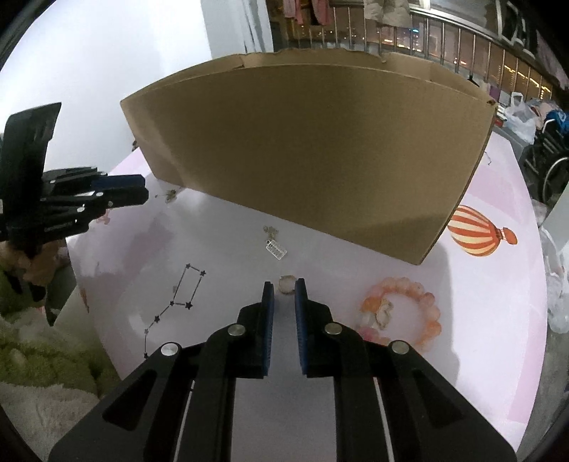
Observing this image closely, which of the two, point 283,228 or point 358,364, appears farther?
point 283,228

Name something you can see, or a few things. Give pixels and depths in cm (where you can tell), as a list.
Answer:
- peach bead bracelet [402, 312]
- silver charm [275, 248]: 15.4 cm
- small gold ring [286, 283]
- printed balloon [476, 231]

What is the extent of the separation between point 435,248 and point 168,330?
199mm

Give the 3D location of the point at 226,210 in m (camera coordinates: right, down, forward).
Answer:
(-0.048, -0.022, 0.185)

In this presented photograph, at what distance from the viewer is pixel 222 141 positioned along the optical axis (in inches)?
5.16

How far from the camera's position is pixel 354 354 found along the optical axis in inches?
2.45

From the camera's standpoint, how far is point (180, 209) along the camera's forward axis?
0.196 metres

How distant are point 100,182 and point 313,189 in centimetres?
19.4

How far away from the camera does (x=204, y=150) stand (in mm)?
150

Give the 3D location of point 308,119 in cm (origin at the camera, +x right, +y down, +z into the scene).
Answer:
(1.2, -5.4, 9.1)

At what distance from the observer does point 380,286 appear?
123 millimetres

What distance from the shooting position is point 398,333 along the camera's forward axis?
0.104 meters

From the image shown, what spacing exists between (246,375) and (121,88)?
1752 mm

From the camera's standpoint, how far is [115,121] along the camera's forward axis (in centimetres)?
102.5

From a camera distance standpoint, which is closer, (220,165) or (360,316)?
(360,316)

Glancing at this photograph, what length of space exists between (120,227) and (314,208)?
211 mm

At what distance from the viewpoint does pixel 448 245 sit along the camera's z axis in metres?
0.134

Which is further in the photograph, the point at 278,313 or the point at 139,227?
the point at 139,227
